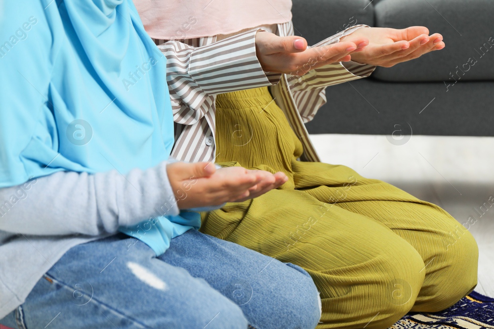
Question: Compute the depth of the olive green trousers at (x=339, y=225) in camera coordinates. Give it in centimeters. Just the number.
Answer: 161.0

